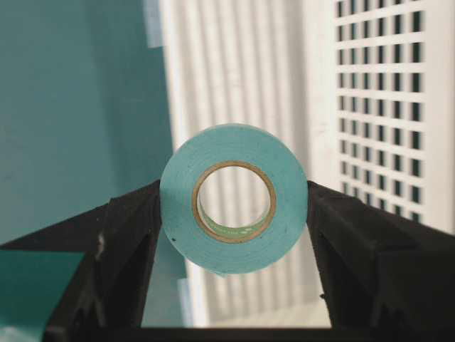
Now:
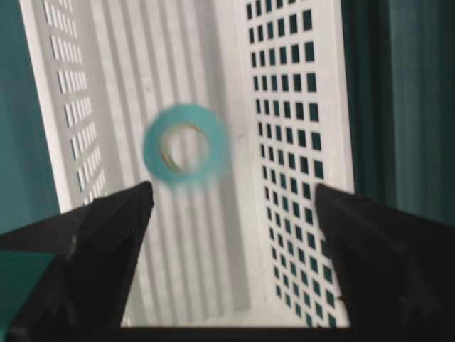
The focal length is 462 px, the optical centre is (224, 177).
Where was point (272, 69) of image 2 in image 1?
[366, 68]
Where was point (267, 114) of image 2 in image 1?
[354, 111]
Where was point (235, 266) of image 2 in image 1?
[307, 259]
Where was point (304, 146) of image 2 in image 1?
[399, 145]
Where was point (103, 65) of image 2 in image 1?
[193, 60]
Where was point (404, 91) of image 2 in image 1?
out of view
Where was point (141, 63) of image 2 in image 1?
[230, 58]
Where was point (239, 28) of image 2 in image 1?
[327, 25]
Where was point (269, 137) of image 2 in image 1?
[354, 135]
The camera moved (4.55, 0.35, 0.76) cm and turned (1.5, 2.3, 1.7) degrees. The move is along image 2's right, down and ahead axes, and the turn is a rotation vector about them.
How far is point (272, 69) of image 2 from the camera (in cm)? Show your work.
Match in image 1: (366, 68)
Lens distortion: small
Without the rotation = (366, 68) rotated by (-1.5, -2.3, -1.7) degrees = (342, 78)
Disparity in x = 342 - 272 = 70 px
Pixels from centre = 342 - 224 = 118 px
Depth = (focal length * move right - pixels from centre * move ahead) / disparity = (462 * 4.55 - 118 * 0.76) / 70 = (2102.1 - 89.68) / 70 = 2012.42 / 70 = 28.7 cm
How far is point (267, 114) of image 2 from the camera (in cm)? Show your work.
Match in image 1: (354, 111)
Lens distortion: small
Without the rotation = (354, 111) rotated by (-1.5, -2.3, -1.7) degrees = (332, 120)
Disparity in x = 332 - 267 = 65 px
Pixels from centre = 332 - 224 = 108 px
Depth = (focal length * move right - pixels from centre * move ahead) / disparity = (462 * 4.55 - 108 * 0.76) / 65 = (2102.1 - 82.08) / 65 = 2020.02 / 65 = 31.1 cm
